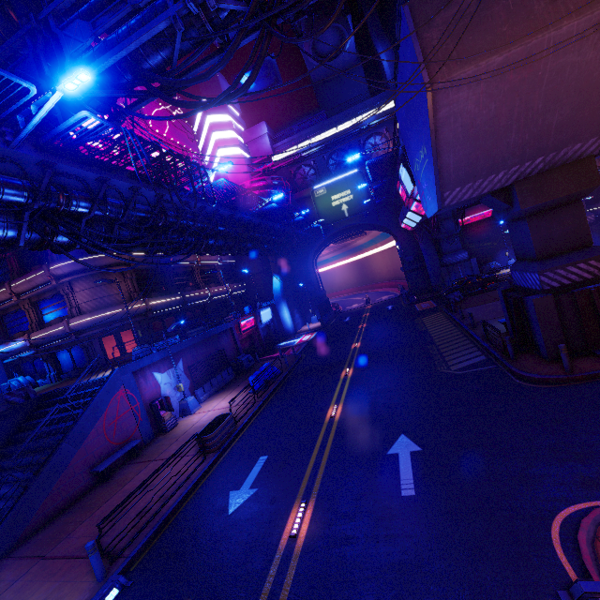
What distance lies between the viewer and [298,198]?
141ft

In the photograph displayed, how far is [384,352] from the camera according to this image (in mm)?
20922

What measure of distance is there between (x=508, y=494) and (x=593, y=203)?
140ft

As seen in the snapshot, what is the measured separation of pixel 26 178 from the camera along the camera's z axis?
9977 mm

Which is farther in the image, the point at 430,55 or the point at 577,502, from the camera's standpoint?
the point at 430,55

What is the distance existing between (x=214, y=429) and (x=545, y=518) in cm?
1216

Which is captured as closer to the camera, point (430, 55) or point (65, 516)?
point (430, 55)

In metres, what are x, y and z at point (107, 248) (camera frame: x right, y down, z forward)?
(-8.12, -2.15, 12.64)

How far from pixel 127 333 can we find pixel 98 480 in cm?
1436

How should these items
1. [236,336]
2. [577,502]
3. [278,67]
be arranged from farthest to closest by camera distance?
1. [278,67]
2. [236,336]
3. [577,502]

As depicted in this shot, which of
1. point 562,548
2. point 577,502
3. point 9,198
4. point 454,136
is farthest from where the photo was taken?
point 454,136

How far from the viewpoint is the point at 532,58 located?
9102mm

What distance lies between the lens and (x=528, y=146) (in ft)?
36.5

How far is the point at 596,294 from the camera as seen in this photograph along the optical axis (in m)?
11.5

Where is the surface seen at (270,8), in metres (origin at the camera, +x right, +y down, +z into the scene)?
(-0.80, -7.88, 8.12)

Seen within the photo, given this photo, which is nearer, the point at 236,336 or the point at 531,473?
the point at 531,473

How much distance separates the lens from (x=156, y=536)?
9578 millimetres

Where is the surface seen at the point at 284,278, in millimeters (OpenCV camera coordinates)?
(-2180, -2973, 42281)

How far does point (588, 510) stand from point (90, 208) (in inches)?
669

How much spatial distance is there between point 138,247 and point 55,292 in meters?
17.0

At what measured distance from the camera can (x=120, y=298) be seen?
85.1ft

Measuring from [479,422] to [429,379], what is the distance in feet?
14.5

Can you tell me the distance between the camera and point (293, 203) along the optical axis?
42.8 meters
